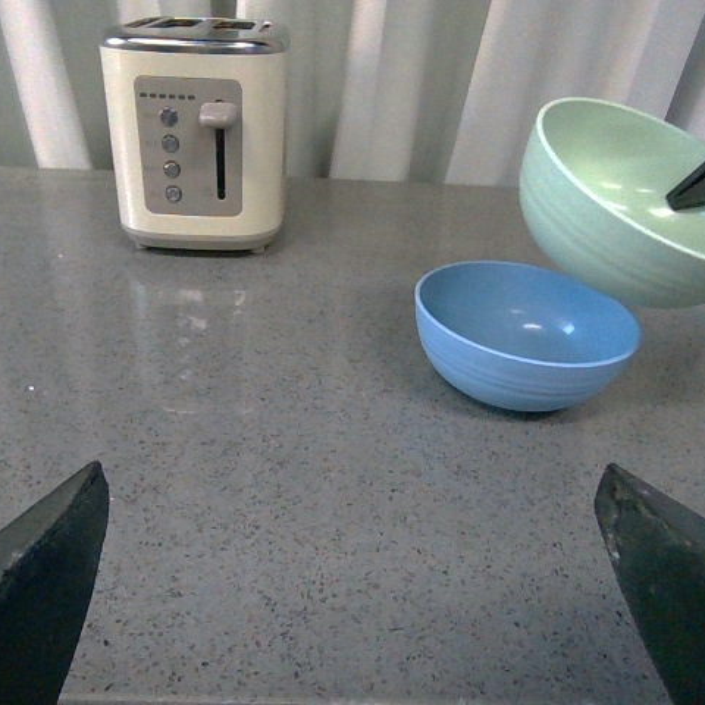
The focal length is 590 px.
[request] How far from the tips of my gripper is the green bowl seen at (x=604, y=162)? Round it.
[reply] 14 inches.
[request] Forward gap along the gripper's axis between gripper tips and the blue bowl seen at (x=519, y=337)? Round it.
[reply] 11 inches.
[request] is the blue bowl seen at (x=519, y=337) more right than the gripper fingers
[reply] Yes.
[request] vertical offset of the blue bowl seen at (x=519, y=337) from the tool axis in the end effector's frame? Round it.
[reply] Down 5 inches.
